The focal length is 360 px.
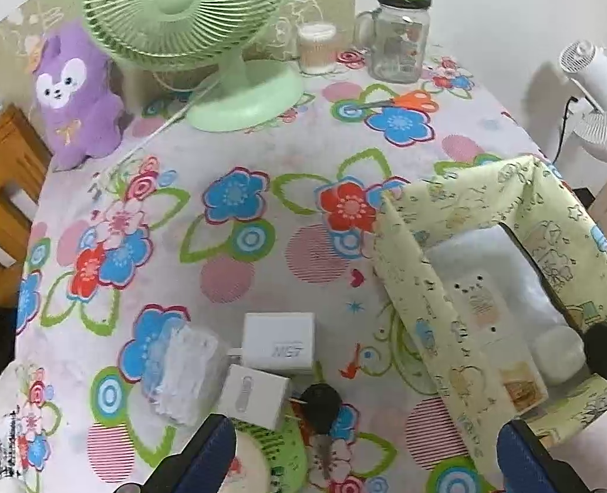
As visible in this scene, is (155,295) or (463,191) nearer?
(463,191)

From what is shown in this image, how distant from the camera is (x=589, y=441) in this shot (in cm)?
20.4

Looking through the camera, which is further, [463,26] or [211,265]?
[463,26]

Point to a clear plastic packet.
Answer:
[181, 374]

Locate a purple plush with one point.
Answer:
[76, 93]

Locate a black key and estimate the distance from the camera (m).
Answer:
(322, 409), 0.255 m

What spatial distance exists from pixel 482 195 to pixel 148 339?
1.051ft

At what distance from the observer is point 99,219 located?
0.41 metres

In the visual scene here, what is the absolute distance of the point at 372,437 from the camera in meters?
0.24

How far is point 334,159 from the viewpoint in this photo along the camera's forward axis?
0.41 m

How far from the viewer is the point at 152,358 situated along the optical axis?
0.985 ft

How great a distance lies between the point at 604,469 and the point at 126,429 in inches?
17.21

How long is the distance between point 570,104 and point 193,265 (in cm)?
75.0

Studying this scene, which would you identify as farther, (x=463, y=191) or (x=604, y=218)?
(x=604, y=218)

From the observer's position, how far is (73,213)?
427 mm

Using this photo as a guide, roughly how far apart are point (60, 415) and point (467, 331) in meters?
0.38

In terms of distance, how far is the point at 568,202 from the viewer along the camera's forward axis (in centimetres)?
23.2

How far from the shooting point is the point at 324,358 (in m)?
0.28

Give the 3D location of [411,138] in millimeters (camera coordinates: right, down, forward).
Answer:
(125, -136, 416)

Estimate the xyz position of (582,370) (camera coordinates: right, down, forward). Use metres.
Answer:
(0.230, 0.094, 0.220)

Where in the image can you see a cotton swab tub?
[317,49]
